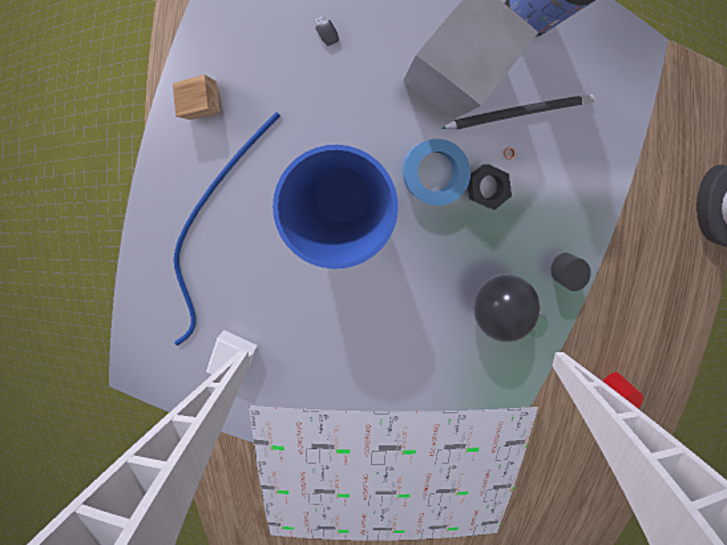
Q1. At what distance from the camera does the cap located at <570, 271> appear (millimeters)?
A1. The cap located at <570, 271> sits about 311 millimeters away.

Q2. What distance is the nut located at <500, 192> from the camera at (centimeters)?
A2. Roughly 30.8 centimeters from the viewpoint.

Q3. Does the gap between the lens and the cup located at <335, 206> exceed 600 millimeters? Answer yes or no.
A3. No.

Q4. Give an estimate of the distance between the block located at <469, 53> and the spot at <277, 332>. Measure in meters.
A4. The distance is about 0.273 meters.

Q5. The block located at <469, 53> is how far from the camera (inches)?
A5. Around 8.7 inches.

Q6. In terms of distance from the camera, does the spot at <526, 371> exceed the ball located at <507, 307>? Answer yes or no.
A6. Yes.

